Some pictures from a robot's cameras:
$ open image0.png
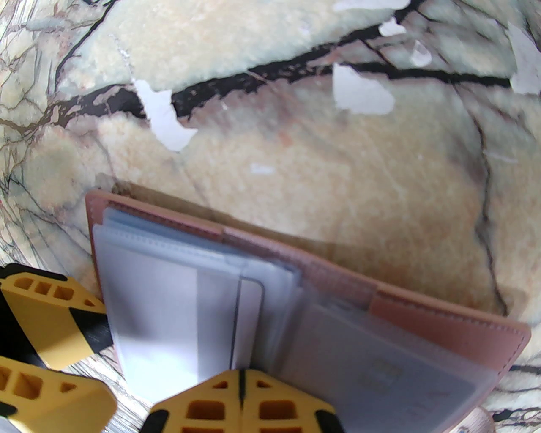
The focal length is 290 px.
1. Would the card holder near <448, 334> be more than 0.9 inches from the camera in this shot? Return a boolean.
true
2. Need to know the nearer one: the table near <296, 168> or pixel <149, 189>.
table near <296, 168>
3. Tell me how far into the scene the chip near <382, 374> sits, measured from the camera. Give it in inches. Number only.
2.3
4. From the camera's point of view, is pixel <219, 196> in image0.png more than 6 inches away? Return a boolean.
false
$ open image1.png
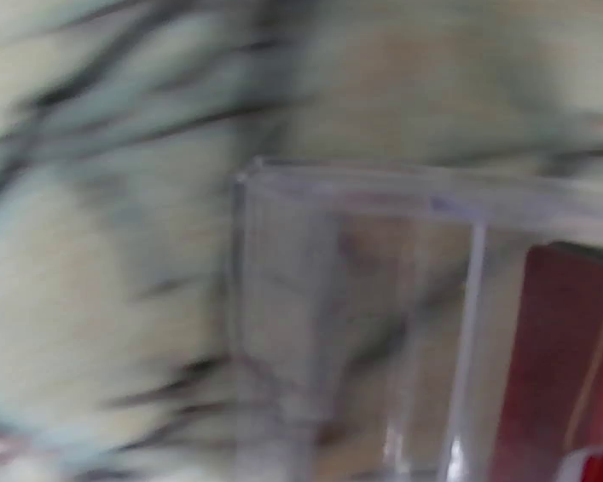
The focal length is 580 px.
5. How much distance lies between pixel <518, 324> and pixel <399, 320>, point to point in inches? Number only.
0.9
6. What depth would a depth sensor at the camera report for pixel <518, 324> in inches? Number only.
4.1
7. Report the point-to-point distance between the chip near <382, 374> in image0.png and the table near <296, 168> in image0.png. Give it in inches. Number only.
2.3
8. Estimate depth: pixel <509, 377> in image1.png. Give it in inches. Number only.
4.1
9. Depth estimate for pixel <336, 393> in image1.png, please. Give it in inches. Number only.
4.2
